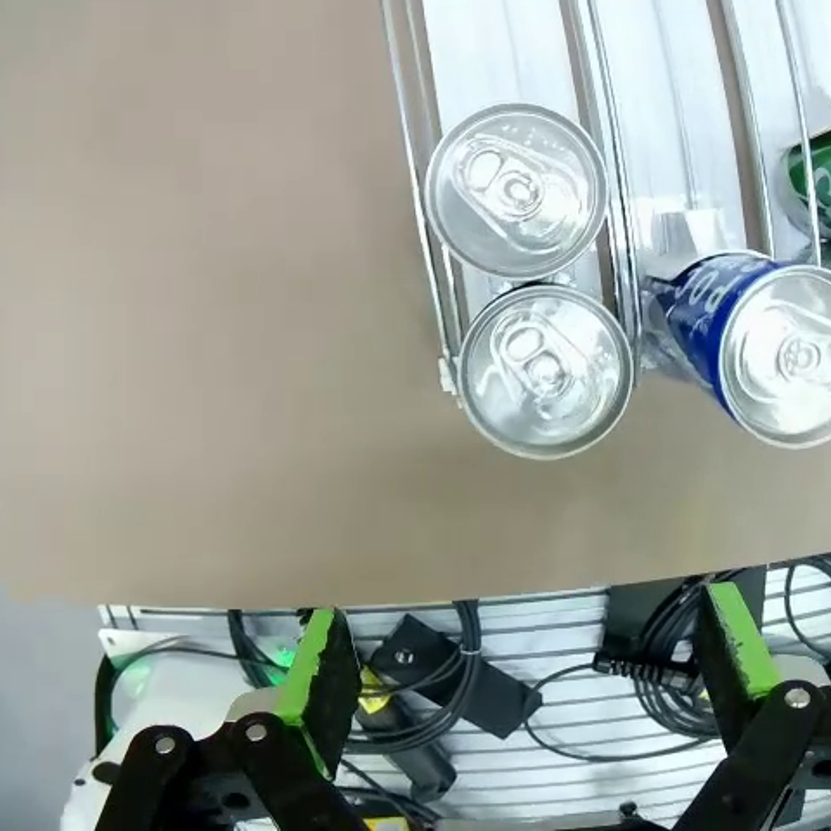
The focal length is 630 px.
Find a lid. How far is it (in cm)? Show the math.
Position in the image: (516, 177)
Edges: (432, 162), (603, 219)
Apparent span = √((603 - 432)² + (219 - 162)²) = 180 px
Physical span ≈ 5.1 cm
Depth = focal length · physical span / apparent span = 630 · 5.1 / 180 = 17.9 cm
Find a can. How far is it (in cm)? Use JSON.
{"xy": [778, 338], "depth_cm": 15.7}
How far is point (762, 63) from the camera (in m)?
0.249
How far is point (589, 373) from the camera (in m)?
0.182
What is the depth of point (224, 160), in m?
0.288
